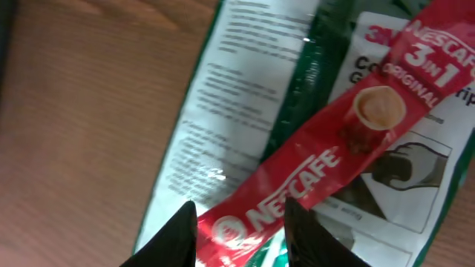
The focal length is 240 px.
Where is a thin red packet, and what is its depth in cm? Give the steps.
Location: (426, 70)
Endpoints: (319, 112), (367, 164)
Apparent size = sqrt((367 - 319)^2 + (164 - 112)^2) = 71 px
Actual size: about 2.9 cm
Depth = focal length * actual size / apparent size = 240 * 2.9 / 71 = 9.8 cm
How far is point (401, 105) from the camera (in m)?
0.091
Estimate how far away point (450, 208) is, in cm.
10.6
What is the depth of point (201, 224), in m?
0.109
